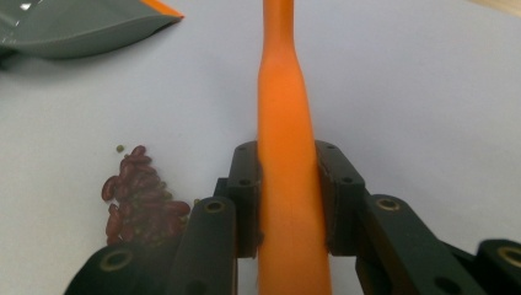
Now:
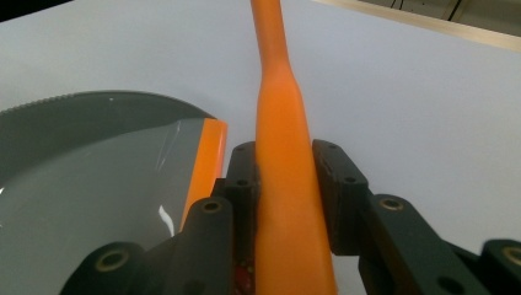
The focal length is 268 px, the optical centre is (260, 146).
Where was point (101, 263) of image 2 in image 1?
on the gripper
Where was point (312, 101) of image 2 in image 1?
[251, 71]
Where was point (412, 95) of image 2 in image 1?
[360, 68]
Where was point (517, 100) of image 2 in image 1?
[480, 79]
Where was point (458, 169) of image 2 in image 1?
[370, 153]
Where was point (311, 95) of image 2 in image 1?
[253, 64]
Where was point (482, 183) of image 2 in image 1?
[386, 170]
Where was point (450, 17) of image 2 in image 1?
out of view
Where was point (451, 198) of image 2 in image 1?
hidden
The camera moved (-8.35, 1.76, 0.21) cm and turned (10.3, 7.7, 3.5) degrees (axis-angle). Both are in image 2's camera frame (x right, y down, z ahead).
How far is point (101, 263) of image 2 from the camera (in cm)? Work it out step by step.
Same point in image 1: it moves with the camera, so can't triangulate
Depth by eye ≈ 5.5 cm
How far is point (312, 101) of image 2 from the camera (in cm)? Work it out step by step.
Same point in image 1: (251, 71)
Lens distortion: small
Without the rotation = (251, 71) rotated by (-10.3, -7.7, -3.5) degrees = (212, 122)
Disparity in x = 212 − 312 = -100 px
Pixels from centre = 212 − 260 = -48 px
Depth = (focal length × move right − pixels from centre × move ahead) ÷ disparity = (268 × (-8.35) − (-48) × 0.21) ÷ (-100) = (-2237.8 − (-10.08)) ÷ (-100) = -2227.72 ÷ (-100) = 22.3 cm
